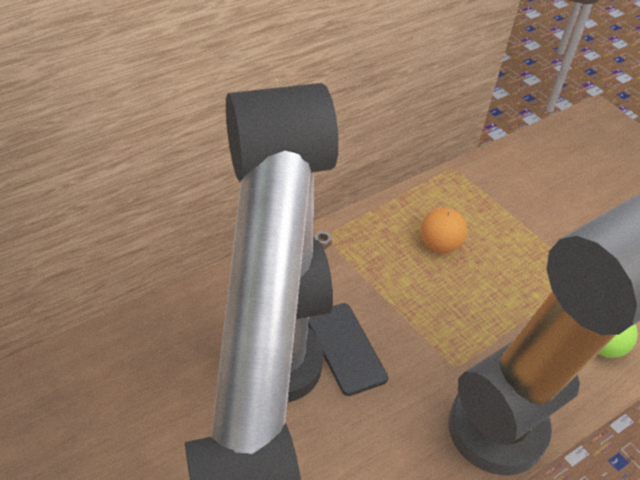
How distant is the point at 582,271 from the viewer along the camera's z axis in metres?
0.705

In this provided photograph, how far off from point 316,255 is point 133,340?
33.8 cm

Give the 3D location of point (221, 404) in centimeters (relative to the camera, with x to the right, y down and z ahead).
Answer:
(-9.6, 16.1, 75.8)

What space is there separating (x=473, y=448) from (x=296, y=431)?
0.229 metres

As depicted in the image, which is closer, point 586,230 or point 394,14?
point 586,230

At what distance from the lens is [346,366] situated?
3.562 ft

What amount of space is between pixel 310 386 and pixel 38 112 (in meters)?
0.572

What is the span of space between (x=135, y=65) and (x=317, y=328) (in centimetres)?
49.4

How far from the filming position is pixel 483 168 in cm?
139.3

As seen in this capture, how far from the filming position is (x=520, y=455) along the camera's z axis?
984 millimetres

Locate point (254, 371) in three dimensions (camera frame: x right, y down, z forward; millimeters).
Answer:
(-63, 127, 750)

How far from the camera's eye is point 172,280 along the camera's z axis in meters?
1.613

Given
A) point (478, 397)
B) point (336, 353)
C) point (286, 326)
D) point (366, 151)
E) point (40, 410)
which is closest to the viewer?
point (286, 326)

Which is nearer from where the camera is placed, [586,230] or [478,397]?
[586,230]

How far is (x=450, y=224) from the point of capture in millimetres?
1204

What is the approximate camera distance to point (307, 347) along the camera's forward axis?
1.070m

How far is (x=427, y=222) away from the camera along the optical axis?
121.9 cm
